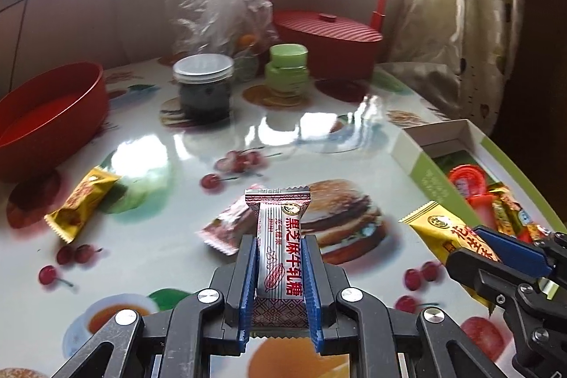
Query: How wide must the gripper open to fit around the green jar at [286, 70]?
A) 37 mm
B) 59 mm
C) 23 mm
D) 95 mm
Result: B) 59 mm
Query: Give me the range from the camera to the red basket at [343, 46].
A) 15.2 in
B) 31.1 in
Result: A) 15.2 in
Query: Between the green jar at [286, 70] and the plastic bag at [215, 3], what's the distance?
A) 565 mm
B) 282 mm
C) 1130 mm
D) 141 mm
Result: D) 141 mm
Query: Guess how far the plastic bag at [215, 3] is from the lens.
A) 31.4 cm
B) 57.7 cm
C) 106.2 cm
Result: A) 31.4 cm
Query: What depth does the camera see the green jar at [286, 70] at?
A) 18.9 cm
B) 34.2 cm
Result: B) 34.2 cm
